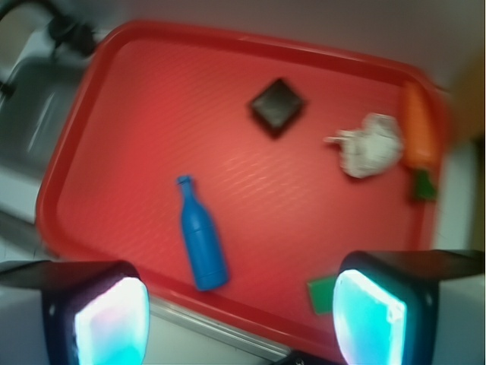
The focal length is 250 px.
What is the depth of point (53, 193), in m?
0.29
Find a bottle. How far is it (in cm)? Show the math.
Location: (209, 270)
Edges: (185, 176), (214, 288)
Span in pixels = √((214 − 185)² + (288 − 176)²) = 116 px
Real span ≈ 11.3 cm
Depth = focal length × real span / span in pixels = 250 × 11.3 / 116 = 24.4 cm
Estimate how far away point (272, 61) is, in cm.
28.9
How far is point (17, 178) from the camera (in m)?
0.30
